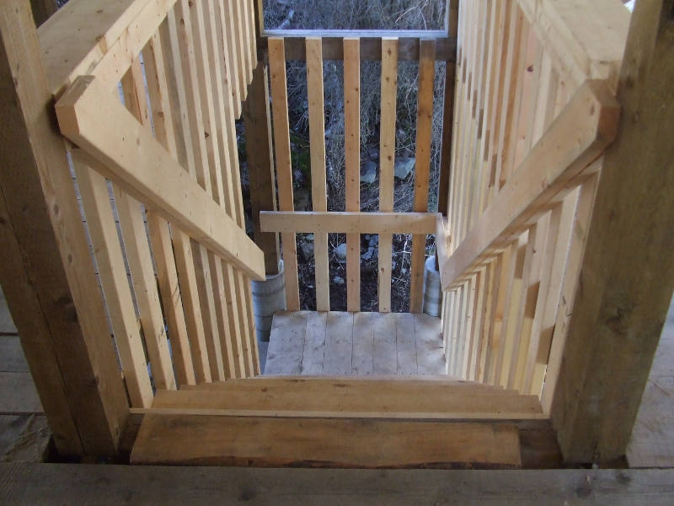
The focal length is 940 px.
Q1. What's the physical length of the deck plank near x=323, y=441? Answer in m. Tell me briefly.
A1. Estimated 0.92 meters.

Q2. Give me the range from the camera to the deck plank near x=323, y=441. Answer in m. Tell me briefly.
A2. The camera is 2.28 meters from the deck plank near x=323, y=441.

